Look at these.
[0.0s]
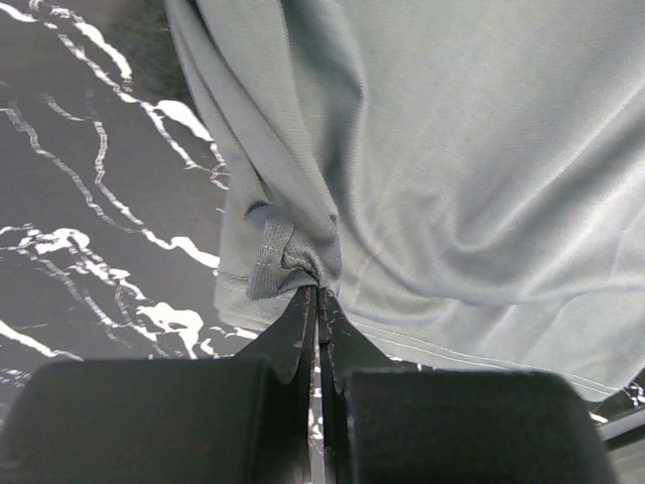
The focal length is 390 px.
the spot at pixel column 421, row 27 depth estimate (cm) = 16
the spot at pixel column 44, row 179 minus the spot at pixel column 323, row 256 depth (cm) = 5
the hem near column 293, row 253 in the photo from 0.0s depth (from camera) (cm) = 15
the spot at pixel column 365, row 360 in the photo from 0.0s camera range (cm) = 8
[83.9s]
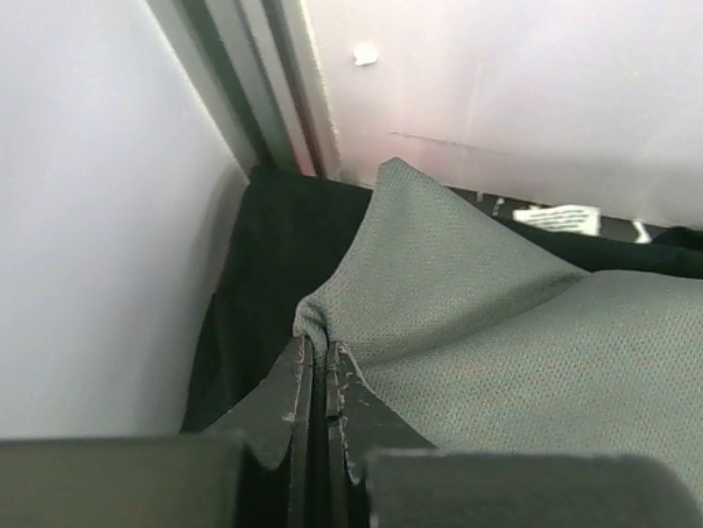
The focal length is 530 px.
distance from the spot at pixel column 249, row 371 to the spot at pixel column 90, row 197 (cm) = 8
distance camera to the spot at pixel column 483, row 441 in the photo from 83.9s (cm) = 14
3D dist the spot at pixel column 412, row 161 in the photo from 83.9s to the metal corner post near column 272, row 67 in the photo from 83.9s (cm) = 10
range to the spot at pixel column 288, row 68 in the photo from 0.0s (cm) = 16
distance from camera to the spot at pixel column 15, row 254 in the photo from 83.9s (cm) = 11
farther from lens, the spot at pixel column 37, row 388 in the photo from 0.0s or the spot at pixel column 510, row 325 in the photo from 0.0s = spot at pixel column 510, row 325 in the photo from 0.0s
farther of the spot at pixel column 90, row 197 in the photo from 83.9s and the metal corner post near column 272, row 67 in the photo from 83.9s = metal corner post near column 272, row 67 in the photo from 83.9s
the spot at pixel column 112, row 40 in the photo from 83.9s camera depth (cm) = 13
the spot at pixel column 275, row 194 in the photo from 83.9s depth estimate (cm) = 19
